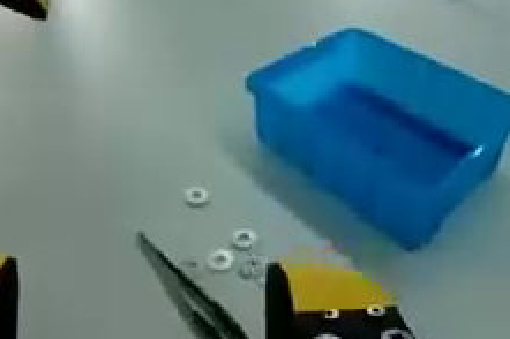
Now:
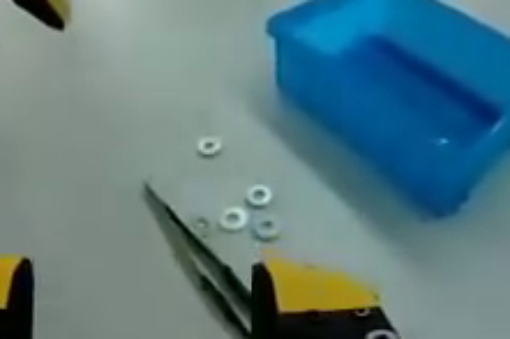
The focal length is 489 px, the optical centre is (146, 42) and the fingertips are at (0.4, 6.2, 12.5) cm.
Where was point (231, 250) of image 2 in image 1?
[221, 288]
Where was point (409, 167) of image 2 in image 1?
[384, 205]
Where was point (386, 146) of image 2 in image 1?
[362, 187]
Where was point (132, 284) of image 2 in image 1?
[131, 322]
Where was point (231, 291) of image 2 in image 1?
[222, 325]
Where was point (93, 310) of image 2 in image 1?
out of view
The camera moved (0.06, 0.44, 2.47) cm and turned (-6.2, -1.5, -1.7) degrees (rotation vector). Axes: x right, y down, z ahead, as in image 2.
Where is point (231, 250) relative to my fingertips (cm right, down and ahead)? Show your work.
Same point in image 1: (221, 288)
Lens distortion: too large to triangulate
Estimated depth: about 23.2 cm
Right of the camera: about 4.4 cm
Down from the camera: about 10.6 cm
Offset = (right, down, depth) - fingertips = (4.4, 10.6, 23.2) - (0.4, 6.2, 12.5) = (4.0, 4.4, 10.7) cm
Between the fingers? no
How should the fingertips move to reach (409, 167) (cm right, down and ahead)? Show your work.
Same point in image 1: (384, 205)
Lens distortion: too large to triangulate
Estimated depth: about 22.7 cm
Right of the camera: about 14.0 cm
Down from the camera: about 6.6 cm
Offset = (right, down, depth) - fingertips = (14.0, 6.6, 22.7) - (0.4, 6.2, 12.5) = (13.6, 0.4, 10.2) cm
Between the fingers? no
